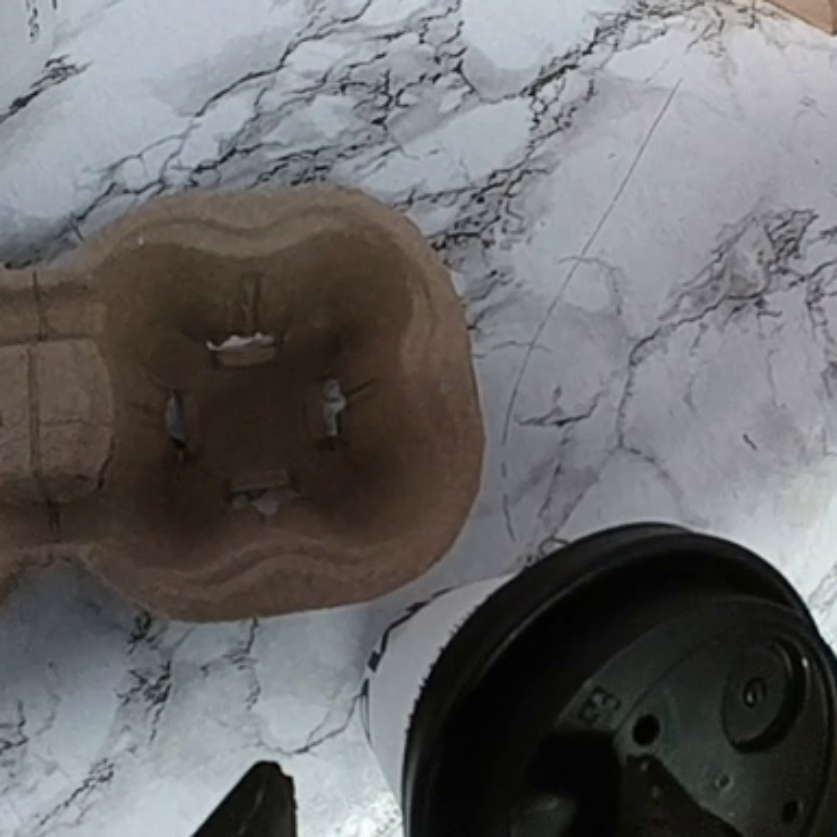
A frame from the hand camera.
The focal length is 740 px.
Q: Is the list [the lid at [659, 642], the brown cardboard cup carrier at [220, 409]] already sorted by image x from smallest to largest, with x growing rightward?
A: no
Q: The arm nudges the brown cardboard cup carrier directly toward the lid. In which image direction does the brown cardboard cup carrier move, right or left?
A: right
